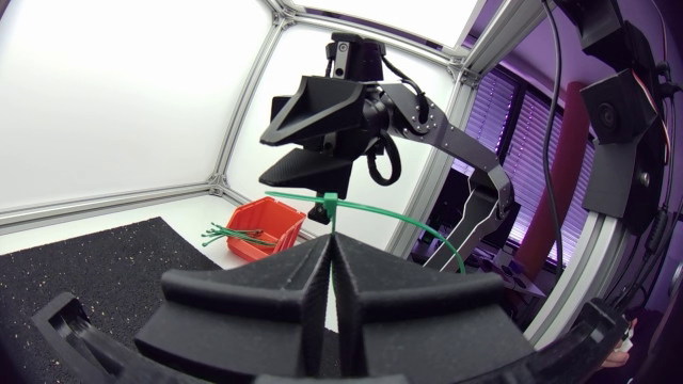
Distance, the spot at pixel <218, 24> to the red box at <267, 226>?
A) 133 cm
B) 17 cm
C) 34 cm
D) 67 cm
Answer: D) 67 cm
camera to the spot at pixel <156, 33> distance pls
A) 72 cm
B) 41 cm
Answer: B) 41 cm
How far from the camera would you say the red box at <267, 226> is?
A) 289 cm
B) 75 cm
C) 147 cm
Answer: B) 75 cm
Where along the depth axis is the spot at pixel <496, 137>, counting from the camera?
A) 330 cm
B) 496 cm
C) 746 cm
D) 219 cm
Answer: D) 219 cm
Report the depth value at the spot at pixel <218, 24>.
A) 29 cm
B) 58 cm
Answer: B) 58 cm
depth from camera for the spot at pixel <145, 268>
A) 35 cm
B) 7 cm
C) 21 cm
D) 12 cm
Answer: A) 35 cm
